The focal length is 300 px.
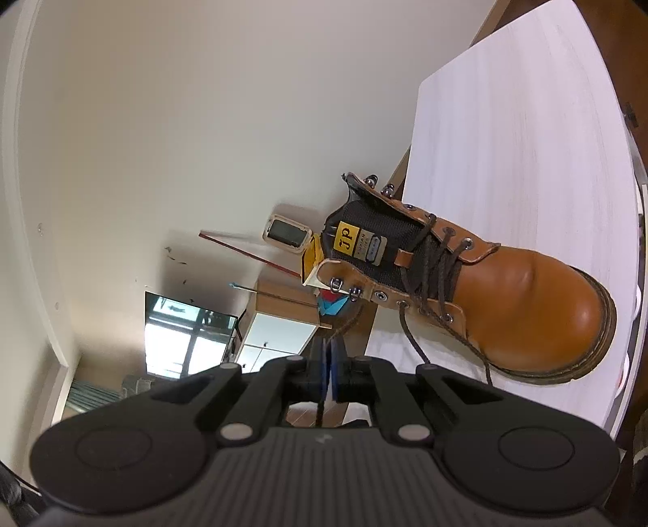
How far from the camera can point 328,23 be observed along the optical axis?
115.0 cm

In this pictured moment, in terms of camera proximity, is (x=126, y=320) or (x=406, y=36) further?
(x=126, y=320)

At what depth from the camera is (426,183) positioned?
473 millimetres

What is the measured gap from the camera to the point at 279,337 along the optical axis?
2234 millimetres

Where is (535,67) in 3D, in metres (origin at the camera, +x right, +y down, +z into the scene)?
(0.303, -0.298, 0.267)

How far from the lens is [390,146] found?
1.664 meters

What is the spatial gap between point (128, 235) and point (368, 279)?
2.168 meters

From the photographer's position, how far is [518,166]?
298 millimetres

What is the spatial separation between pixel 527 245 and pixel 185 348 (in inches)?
109.44

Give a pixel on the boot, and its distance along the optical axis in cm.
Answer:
(506, 300), 21.3 cm

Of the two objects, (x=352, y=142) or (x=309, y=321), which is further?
(x=309, y=321)

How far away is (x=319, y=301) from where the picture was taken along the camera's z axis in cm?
230.6

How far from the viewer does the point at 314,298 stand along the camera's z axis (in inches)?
91.47

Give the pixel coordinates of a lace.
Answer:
(409, 331)

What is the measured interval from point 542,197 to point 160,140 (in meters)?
1.845

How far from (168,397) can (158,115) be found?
183.7 cm

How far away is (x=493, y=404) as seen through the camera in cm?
6.1

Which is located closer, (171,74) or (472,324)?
(472,324)

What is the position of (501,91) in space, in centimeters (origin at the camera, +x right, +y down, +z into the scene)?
(27.0, -27.9, 32.9)
